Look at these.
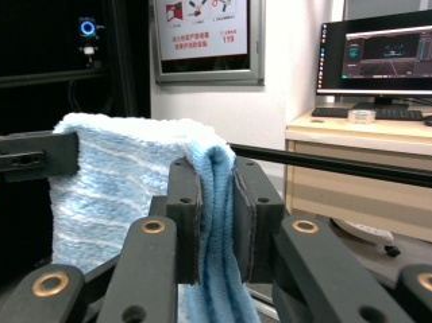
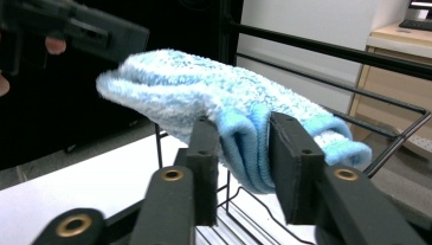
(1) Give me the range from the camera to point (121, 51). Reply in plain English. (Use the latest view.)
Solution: The camera is 16 centimetres from point (121, 51).
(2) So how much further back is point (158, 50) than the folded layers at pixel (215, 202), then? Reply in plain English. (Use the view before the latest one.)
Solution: Something like 141 centimetres.
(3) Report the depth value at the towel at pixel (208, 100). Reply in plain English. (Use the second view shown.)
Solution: Somewhere near 11 centimetres.
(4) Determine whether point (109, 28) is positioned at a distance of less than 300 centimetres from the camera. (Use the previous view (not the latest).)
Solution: yes
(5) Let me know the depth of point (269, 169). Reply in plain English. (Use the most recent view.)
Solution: The camera is 10 centimetres from point (269, 169).
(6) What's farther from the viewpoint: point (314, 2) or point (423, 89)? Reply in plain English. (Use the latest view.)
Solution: It would be point (314, 2).
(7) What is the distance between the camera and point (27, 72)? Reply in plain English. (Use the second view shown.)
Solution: Approximately 115 centimetres.
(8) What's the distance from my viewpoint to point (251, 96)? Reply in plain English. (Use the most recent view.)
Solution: Close to 10 centimetres.
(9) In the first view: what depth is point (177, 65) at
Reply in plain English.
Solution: Roughly 148 centimetres from the viewpoint.
